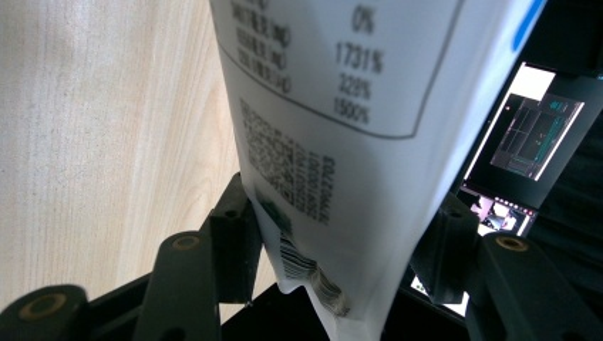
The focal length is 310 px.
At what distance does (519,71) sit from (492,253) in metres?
1.260

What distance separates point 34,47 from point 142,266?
6.34 inches

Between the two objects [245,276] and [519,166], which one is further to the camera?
[519,166]

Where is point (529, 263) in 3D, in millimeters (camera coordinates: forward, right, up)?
(62, 46, -19)

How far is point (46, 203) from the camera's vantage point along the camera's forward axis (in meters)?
0.156

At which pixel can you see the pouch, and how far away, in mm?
(342, 142), 49 mm

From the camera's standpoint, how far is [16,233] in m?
0.150

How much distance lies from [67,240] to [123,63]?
0.105m

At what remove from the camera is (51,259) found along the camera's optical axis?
6.72 inches

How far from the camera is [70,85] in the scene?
144 millimetres

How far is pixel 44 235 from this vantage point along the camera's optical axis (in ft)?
0.531

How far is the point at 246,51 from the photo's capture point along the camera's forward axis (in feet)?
0.159

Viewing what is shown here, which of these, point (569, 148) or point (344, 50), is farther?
point (569, 148)

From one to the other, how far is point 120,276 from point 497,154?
1294mm

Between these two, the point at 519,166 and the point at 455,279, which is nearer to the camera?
the point at 455,279

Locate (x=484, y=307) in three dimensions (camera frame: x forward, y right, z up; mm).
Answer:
(68, 41, -31)

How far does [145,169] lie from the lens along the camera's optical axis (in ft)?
0.649

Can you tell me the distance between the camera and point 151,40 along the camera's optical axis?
167 mm
